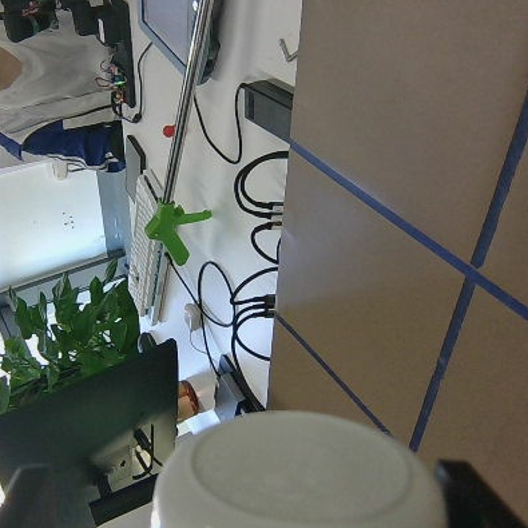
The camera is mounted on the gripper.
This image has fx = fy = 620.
<question>distance from fingertips to the white IKEA cup at (276, 492)? (Unit: mm)</question>
<answer>23 mm</answer>
